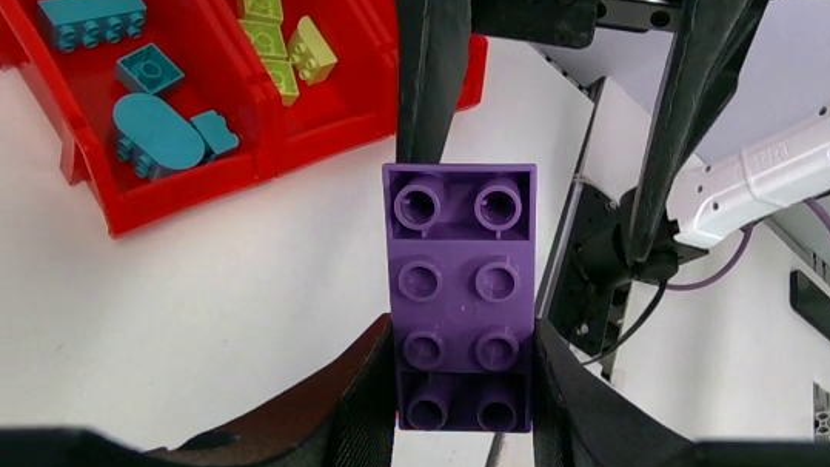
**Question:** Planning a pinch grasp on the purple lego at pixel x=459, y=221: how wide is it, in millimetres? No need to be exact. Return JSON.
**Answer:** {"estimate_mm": 30}

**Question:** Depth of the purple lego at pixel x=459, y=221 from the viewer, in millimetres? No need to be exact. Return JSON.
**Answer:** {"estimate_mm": 129}

